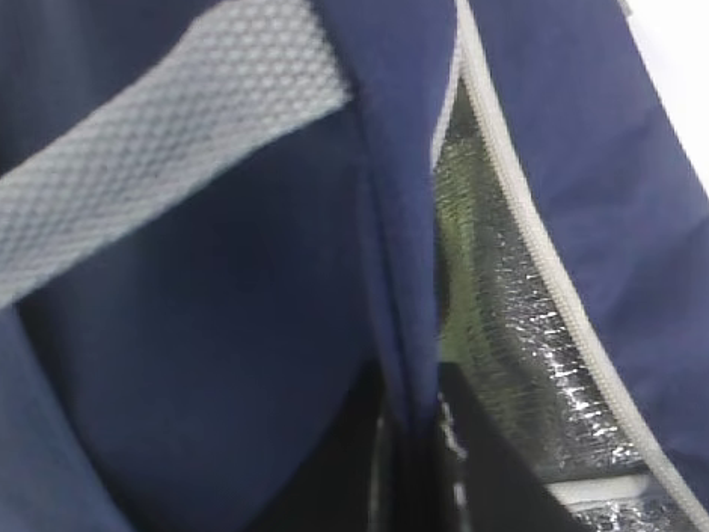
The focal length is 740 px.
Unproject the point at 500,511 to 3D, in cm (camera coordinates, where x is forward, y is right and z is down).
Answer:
(7.7, 1.5, 2.5)

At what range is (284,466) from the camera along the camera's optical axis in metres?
0.128

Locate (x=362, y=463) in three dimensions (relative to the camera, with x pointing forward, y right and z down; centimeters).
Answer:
(8.7, 0.1, 2.3)

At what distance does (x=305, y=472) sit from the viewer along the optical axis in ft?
0.284

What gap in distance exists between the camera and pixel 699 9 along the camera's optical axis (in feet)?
1.662

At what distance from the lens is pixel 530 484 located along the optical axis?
0.271 ft

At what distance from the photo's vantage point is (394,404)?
0.100 meters

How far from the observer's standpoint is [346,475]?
0.085 meters

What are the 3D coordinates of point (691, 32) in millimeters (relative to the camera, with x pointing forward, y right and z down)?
(498, 234, -162)

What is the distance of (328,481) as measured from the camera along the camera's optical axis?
0.084m

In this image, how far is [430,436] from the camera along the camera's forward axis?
0.313 ft

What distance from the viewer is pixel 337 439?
0.093 m
